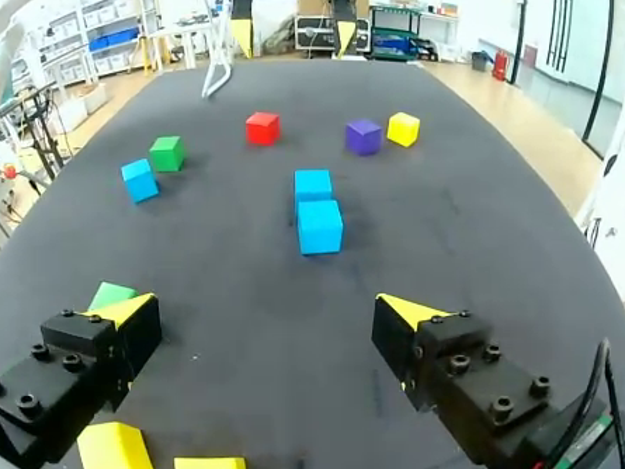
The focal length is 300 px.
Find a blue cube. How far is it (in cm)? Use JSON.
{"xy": [319, 222], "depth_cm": 21.3}
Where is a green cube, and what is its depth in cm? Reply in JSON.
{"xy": [166, 155], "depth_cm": 31.6}
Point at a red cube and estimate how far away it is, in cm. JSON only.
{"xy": [263, 127], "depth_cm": 34.5}
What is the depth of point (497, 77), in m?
3.33
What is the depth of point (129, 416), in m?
0.13
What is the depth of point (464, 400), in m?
0.04
